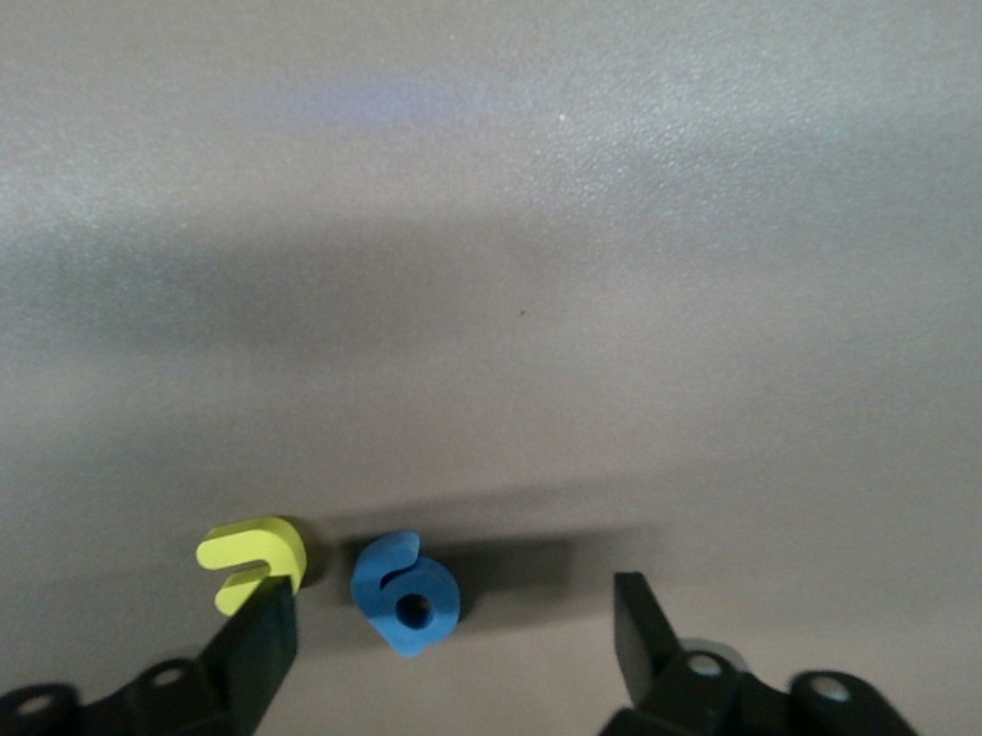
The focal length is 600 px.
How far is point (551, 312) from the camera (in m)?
0.150
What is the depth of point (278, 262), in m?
0.142
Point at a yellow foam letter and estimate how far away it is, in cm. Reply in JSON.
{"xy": [281, 546], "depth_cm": 15.3}
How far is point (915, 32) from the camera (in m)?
0.139
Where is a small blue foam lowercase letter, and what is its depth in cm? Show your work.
Position in the image: (407, 592)
Edges: (365, 548), (445, 637)
Size in pixels = sqrt((445 - 365)^2 + (637 - 548)^2) = 120 px
Physical size ≈ 3.3 cm
Distance from the camera = focal length * physical size / size in pixels = 600 * 3.3 / 120 = 16.5 cm
